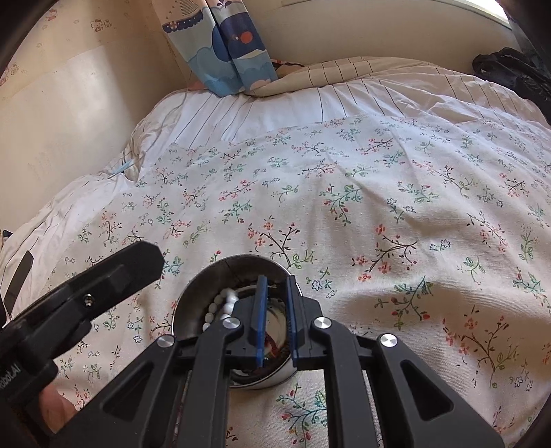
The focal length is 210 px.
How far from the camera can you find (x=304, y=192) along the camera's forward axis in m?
0.239

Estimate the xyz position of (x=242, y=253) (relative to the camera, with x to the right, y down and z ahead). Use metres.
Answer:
(-0.035, 0.023, 0.218)

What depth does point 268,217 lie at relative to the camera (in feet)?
0.768

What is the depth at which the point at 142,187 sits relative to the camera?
0.433 meters

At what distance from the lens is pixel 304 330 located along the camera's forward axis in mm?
78

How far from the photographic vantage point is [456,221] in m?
0.135

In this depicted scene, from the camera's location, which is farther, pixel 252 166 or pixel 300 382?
pixel 252 166

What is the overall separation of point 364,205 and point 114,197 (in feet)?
1.599

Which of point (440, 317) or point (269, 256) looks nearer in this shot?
point (440, 317)

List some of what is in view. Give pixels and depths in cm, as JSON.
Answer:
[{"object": "steel bowl", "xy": [192, 292], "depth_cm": 15.4}]

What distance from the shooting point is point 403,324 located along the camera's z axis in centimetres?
11.8

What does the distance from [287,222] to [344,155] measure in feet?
0.455

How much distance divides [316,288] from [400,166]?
0.590 ft

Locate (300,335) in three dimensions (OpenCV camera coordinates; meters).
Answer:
(0.009, 0.040, 0.075)

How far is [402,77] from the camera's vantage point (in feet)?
1.386

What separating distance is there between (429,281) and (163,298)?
0.242 metres

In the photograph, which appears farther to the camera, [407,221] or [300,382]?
[407,221]

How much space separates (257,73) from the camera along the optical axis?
65.3cm
